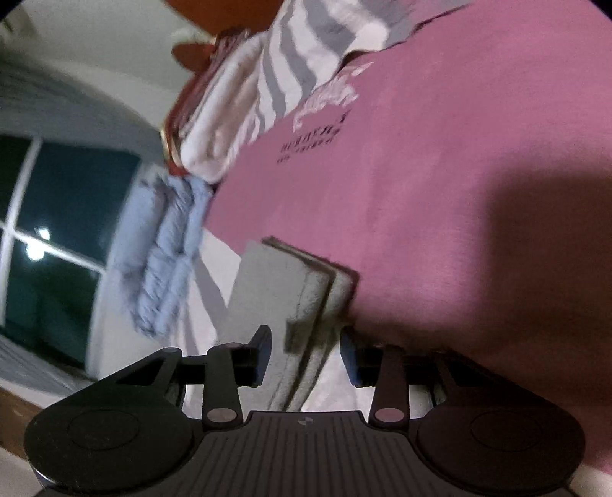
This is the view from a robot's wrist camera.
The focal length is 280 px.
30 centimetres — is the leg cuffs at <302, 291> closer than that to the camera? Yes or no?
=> Yes
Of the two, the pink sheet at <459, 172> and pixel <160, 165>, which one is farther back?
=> pixel <160, 165>
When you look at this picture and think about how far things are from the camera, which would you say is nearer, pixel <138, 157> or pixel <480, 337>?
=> pixel <480, 337>
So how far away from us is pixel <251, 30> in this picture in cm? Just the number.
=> 66.3
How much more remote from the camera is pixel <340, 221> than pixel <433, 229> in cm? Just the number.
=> 6.9
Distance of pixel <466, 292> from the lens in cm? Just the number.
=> 9.5
